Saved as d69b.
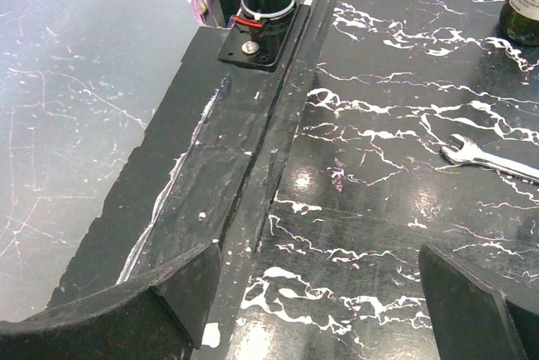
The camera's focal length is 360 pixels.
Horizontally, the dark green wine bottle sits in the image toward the right.
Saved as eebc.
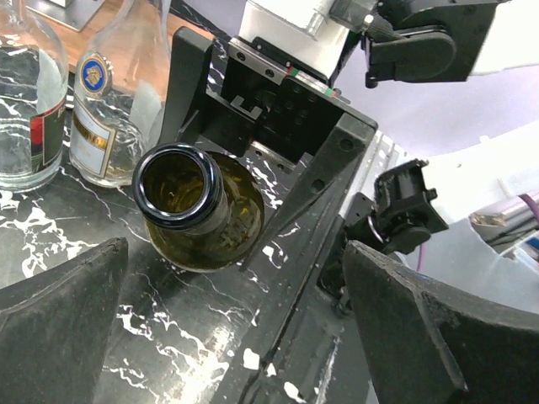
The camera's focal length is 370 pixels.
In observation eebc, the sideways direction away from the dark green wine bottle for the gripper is right.
